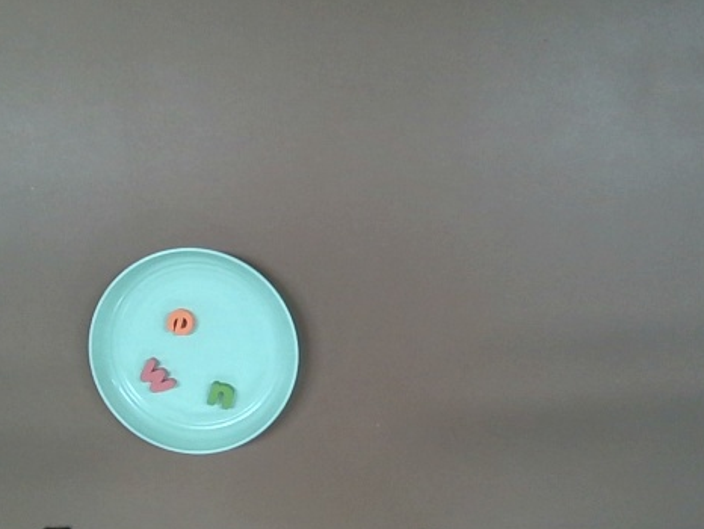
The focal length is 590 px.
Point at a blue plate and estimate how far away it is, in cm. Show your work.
Position in the image: (233, 371)
Edge pixels: (89, 350), (298, 350)
Apparent size = 298 - 89 = 209 px
True size ≈ 19.7 cm
Depth = focal length * true size / apparent size = 590 * 19.7 / 209 = 55.6 cm
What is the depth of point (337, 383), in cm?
56.6
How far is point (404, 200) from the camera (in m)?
0.528
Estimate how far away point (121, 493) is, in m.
0.607
